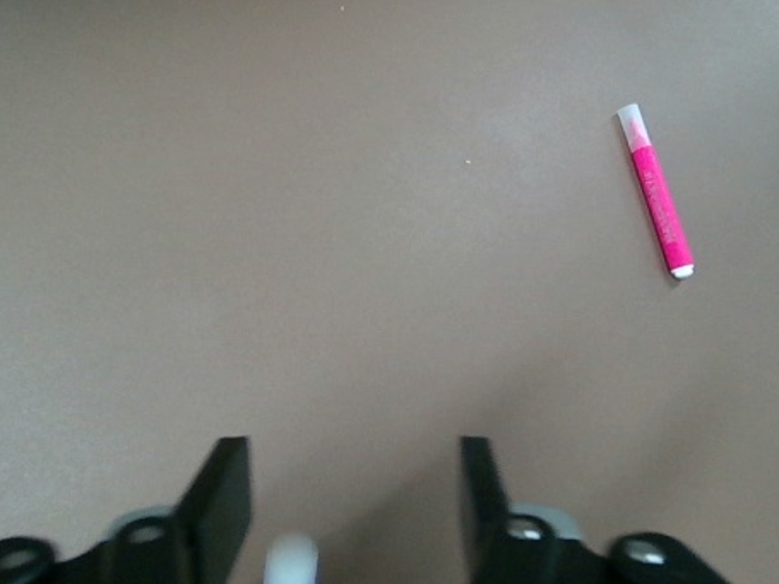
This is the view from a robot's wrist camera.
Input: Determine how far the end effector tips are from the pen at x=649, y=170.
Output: That's about 37 centimeters.
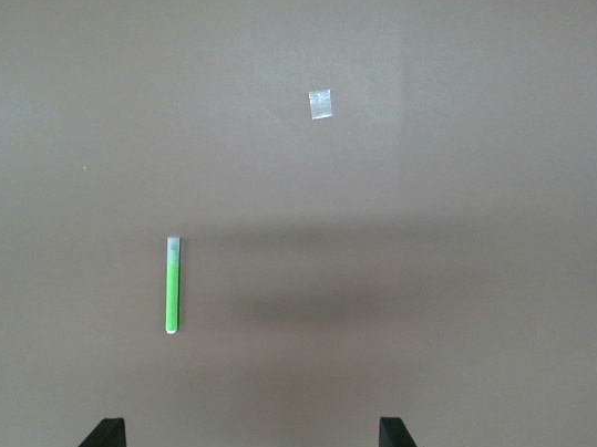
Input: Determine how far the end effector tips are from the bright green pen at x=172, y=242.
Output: That's about 42 centimeters.
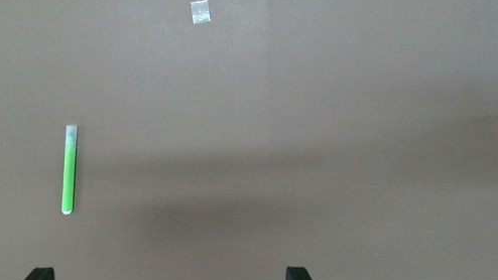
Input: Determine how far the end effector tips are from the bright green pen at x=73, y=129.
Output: That's about 44 centimeters.
